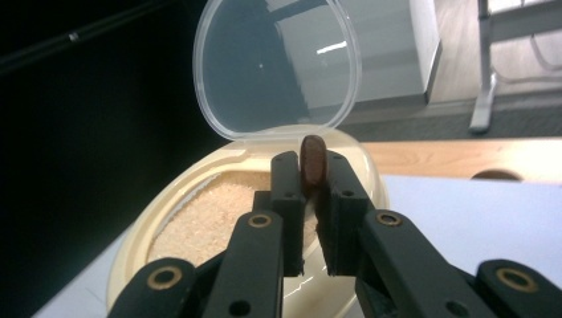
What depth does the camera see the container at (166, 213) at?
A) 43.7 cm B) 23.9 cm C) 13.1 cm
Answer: B
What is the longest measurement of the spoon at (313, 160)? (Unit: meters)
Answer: 0.020 m.
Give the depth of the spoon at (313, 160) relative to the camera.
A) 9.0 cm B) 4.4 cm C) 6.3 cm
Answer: A
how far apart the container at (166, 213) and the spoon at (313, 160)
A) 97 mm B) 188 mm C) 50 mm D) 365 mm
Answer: B
